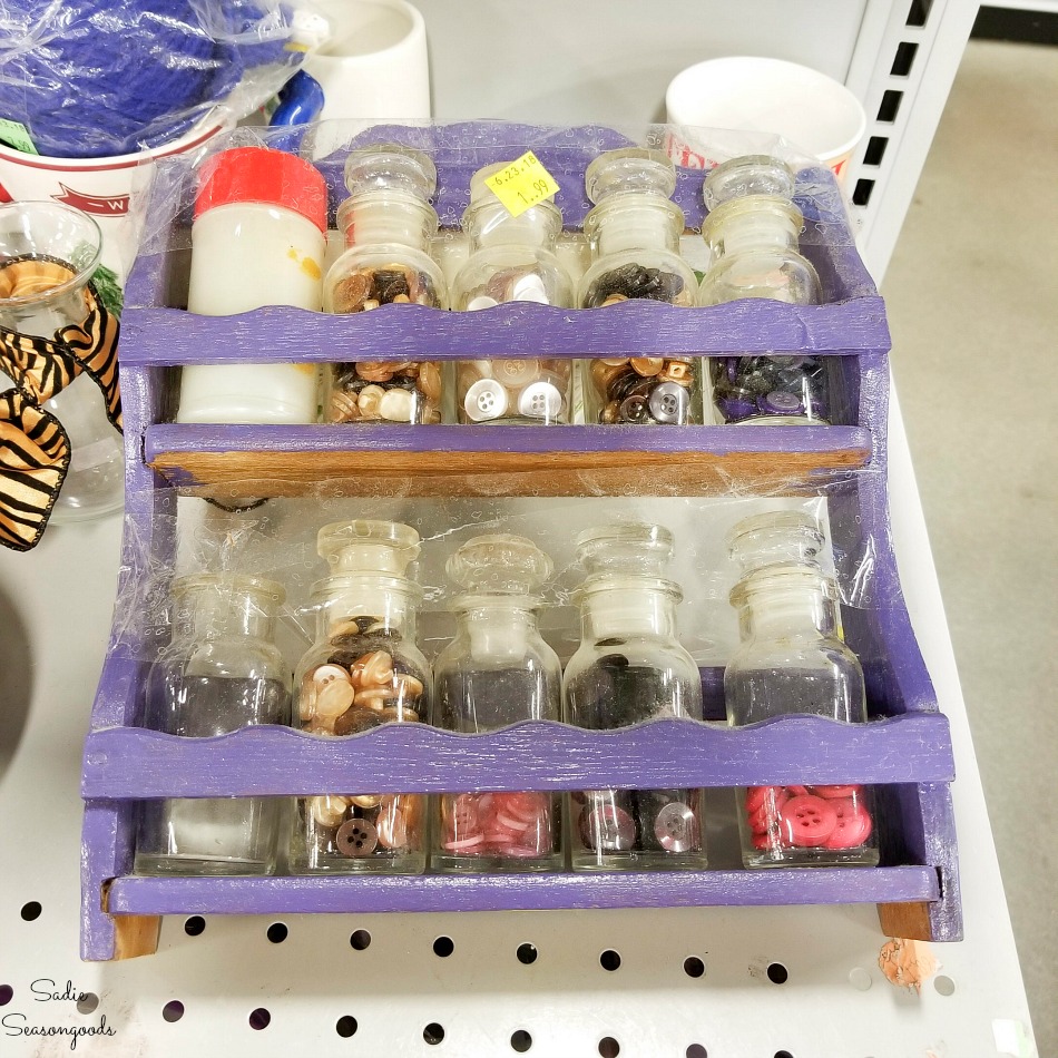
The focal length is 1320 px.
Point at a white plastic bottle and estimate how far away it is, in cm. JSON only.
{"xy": [254, 274], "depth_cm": 43.2}
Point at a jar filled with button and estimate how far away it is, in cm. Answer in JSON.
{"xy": [361, 697], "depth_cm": 41.1}
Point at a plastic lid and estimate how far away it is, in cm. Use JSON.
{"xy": [263, 183], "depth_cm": 43.7}
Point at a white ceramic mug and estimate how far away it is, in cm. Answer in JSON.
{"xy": [761, 109], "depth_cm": 63.3}
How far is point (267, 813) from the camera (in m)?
0.421
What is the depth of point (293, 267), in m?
0.439
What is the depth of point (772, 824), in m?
0.411
